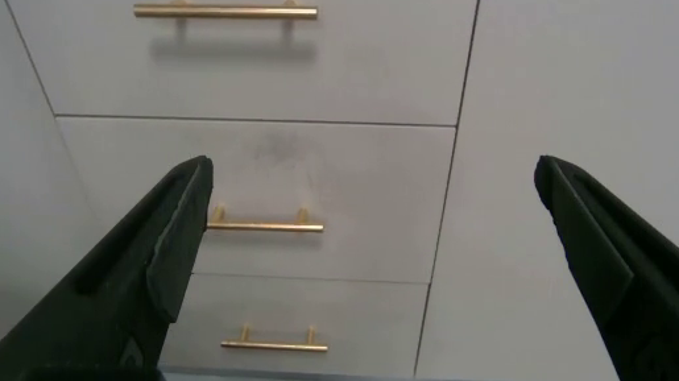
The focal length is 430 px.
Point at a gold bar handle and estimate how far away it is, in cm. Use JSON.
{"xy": [181, 11], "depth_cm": 35.1}
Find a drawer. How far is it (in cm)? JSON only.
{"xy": [363, 65], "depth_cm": 39.3}
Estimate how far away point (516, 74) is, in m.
0.396
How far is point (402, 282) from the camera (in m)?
0.589
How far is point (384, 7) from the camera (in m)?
0.361
